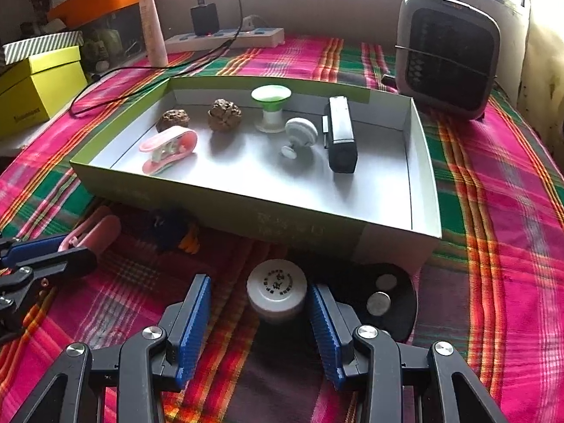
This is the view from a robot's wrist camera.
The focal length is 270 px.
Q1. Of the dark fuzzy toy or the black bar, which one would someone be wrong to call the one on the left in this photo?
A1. the black bar

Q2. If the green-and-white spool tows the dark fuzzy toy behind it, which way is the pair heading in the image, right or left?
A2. right

